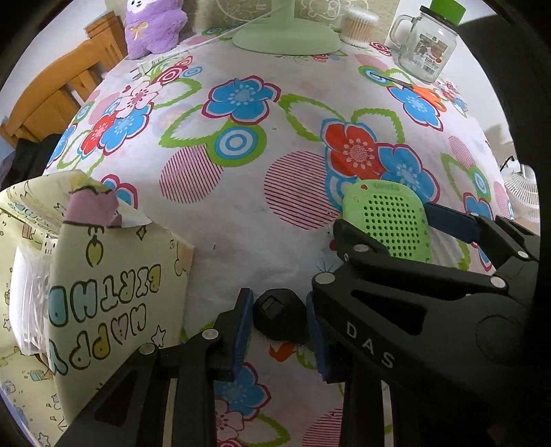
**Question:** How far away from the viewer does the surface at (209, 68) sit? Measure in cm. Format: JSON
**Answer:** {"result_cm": 19.3}

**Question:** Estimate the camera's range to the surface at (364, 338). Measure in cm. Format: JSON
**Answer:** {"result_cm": 5.2}

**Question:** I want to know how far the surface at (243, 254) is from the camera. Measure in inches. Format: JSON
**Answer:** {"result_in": 5.3}

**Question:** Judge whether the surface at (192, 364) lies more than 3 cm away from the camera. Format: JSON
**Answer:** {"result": true}

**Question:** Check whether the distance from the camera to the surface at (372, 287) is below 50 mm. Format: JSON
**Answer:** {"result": false}

